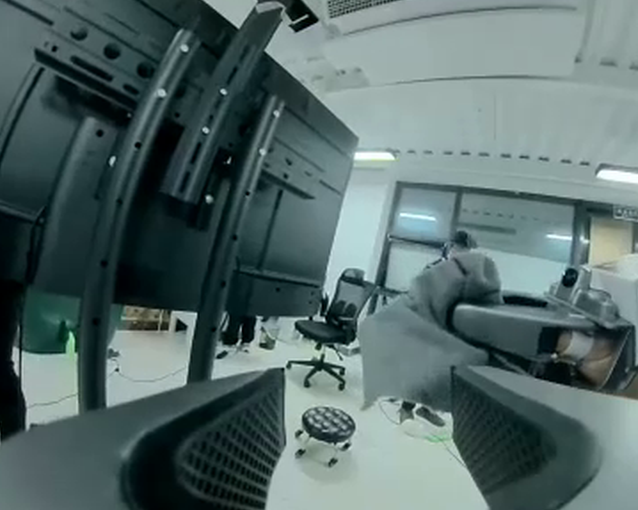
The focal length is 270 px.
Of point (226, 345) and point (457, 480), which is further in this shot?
point (226, 345)

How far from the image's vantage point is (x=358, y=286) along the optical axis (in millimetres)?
2946

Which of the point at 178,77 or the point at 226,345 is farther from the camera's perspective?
the point at 226,345

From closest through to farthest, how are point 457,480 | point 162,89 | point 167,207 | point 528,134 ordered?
point 162,89, point 167,207, point 457,480, point 528,134

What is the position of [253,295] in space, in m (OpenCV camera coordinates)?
(-0.170, 0.105, 0.695)

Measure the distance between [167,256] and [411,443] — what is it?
2.045m

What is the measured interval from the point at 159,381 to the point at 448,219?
375.5cm

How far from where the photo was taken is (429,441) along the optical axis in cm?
171.0

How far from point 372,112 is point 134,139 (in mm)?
2906

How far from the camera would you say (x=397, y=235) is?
3.844 m

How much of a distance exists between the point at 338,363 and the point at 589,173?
379.3 centimetres

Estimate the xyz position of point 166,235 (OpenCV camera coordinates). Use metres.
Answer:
(-0.309, -0.037, 0.521)

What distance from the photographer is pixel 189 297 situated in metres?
0.573

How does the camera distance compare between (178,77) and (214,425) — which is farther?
(178,77)

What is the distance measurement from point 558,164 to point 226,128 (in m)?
3.597

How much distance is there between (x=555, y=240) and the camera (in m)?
2.634

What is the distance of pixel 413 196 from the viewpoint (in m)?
3.826

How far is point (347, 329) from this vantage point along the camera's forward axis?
8.817 feet

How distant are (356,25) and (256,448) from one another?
6.395 ft

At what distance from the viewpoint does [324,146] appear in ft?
2.778

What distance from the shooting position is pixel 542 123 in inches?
72.06

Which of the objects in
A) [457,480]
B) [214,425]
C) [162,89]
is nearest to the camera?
[214,425]

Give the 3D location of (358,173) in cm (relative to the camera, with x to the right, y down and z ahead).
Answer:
(62.2, -135.6, 426.9)
